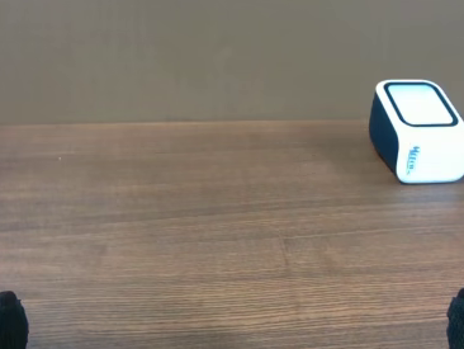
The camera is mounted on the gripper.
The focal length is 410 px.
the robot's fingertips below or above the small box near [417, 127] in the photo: below
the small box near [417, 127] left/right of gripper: right
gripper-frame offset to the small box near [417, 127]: right: 7.9 inches; down: 3.5 inches; forward: 14.4 inches
